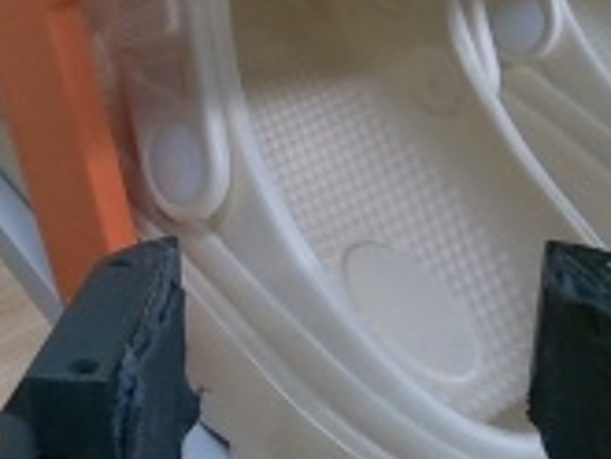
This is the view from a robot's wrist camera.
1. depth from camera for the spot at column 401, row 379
roughly 14.2 centimetres
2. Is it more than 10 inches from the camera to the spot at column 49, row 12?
no
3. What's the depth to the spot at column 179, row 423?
roughly 9.8 centimetres
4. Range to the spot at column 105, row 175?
roughly 15.5 centimetres
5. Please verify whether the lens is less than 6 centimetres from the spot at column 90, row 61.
no
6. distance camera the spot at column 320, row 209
roughly 19.4 centimetres
